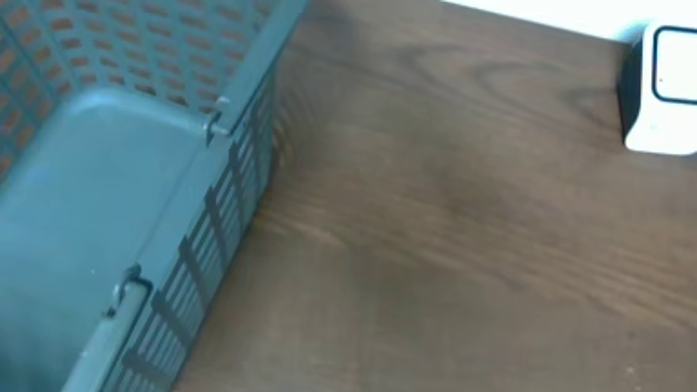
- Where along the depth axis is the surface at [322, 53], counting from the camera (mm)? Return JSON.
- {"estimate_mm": 697}
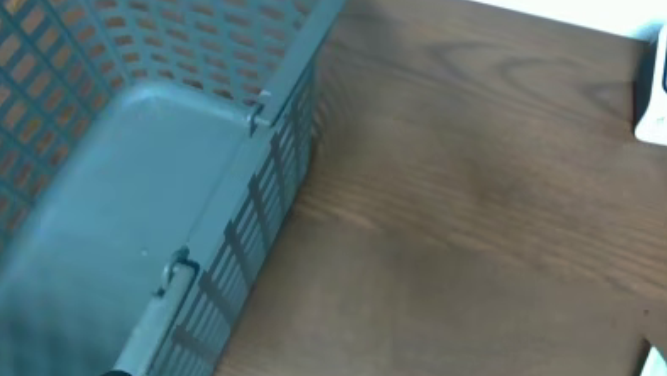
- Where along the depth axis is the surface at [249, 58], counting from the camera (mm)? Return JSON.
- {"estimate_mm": 530}
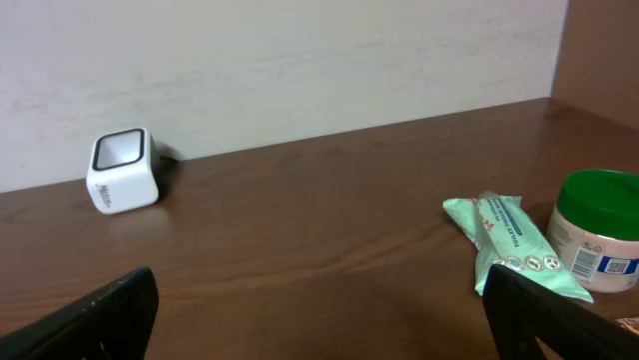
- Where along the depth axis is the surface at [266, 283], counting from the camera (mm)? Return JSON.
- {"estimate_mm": 325}
